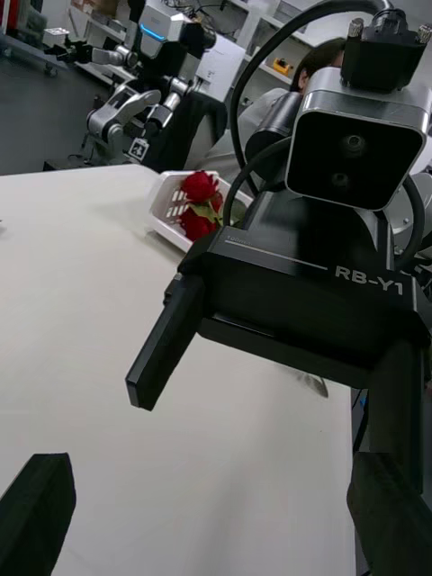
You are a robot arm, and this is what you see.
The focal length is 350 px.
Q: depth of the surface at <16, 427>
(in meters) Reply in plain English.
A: From the lens, the surface at <16, 427> is about 0.306 m away.
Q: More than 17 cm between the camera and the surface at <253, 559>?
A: yes
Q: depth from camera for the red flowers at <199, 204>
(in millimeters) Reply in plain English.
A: Measured from the camera, the red flowers at <199, 204> is 763 mm away.
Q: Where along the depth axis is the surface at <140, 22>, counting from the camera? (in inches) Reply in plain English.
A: From where the picture was taken, the surface at <140, 22> is about 74.8 in away.
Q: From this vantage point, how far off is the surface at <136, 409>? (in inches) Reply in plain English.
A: The distance between the lens and the surface at <136, 409> is 14.8 in.
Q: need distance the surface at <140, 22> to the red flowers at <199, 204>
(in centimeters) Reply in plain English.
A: Going straight from the surface at <140, 22> to the red flowers at <199, 204> covers 174.4 cm.
